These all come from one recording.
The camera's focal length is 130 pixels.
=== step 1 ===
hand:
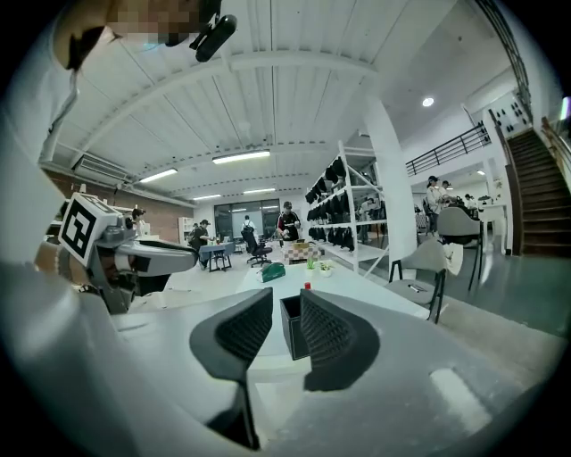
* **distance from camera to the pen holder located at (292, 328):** 0.21m
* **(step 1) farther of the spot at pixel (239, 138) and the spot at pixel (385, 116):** The spot at pixel (239, 138)
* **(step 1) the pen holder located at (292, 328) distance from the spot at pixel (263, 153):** 2.63m
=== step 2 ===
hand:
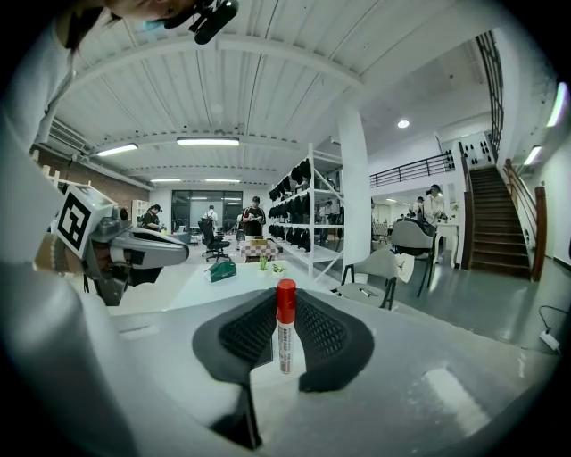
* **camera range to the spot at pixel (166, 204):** 3.97m
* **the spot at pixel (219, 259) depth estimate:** 3.29m
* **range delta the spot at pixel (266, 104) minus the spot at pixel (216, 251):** -1.98m
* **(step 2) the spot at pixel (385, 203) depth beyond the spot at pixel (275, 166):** 1.70m
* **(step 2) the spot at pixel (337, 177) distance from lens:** 6.20m
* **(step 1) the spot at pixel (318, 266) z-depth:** 0.72m
